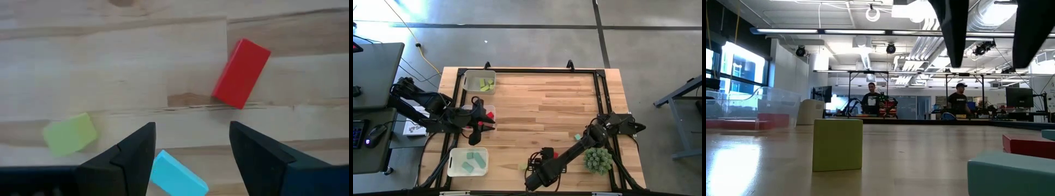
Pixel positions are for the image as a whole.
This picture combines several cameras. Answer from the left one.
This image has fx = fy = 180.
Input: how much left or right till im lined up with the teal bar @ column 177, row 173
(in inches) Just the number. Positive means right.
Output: -0.4
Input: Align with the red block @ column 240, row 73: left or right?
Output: right
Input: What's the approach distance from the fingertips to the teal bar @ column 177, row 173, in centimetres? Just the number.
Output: 4.5
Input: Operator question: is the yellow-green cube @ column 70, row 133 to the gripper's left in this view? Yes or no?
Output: yes
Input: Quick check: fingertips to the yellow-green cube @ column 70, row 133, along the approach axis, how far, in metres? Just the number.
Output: 0.040
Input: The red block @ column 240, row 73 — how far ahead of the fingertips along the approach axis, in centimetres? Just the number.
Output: 6.5
